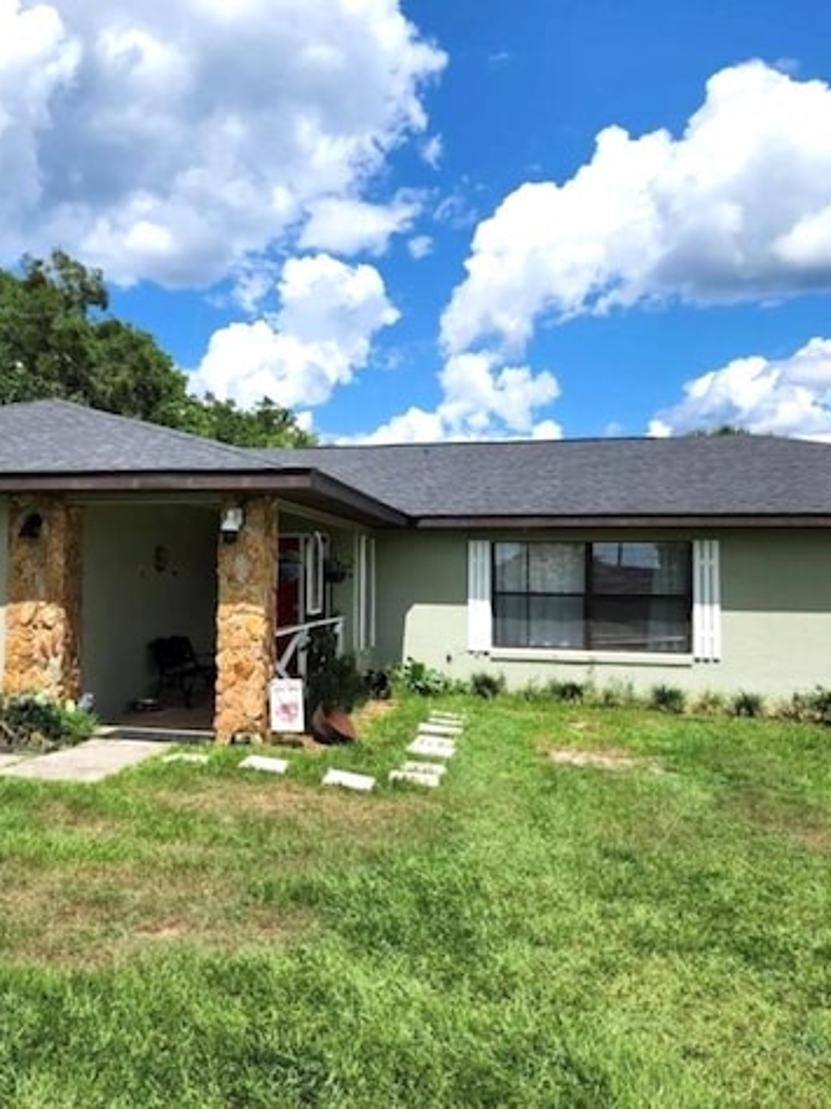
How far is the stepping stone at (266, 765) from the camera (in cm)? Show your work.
Endpoints: (241, 760), (288, 766)
Actual size ≈ 38.1 cm
Size in the image = √((288 - 241)² + (766 - 760)²) = 47 px
Focal length ≈ 950 px
Depth = focal length × actual size / size in the image = 950 × 38.1 / 47 = 770.1 cm
